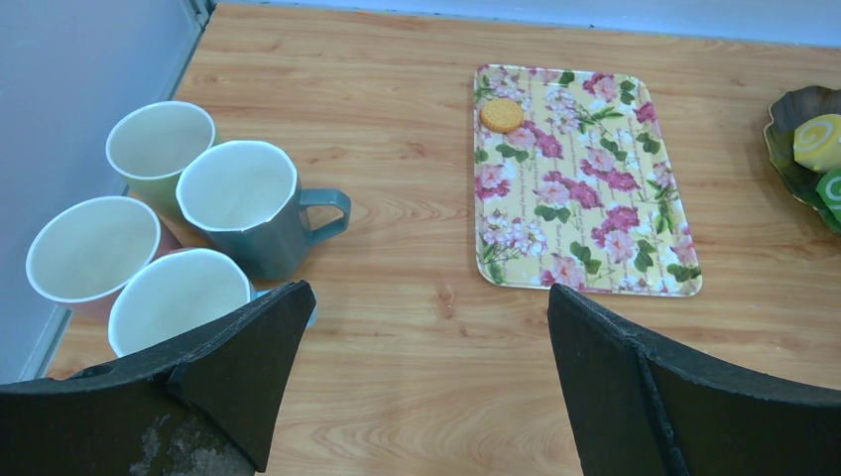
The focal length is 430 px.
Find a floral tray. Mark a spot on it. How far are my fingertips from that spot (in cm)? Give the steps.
Where the fingertips would meet: pixel (424, 292), depth ≈ 14.9 cm
Floral tray: pixel (582, 227), depth ≈ 43.0 cm
Forward = object depth − fingertip depth = 43.0 − 14.9 = 28.1 cm
Right of the fingertips ≈ 15.7 cm
Down from the fingertips ≈ -3.2 cm
Total distance = √(forward² + right² + down²) = √(28.1² + 15.7² + (-3.2)²) = 32.3 cm
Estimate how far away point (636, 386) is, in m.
0.088
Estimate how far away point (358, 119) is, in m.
0.491
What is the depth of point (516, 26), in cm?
59.1
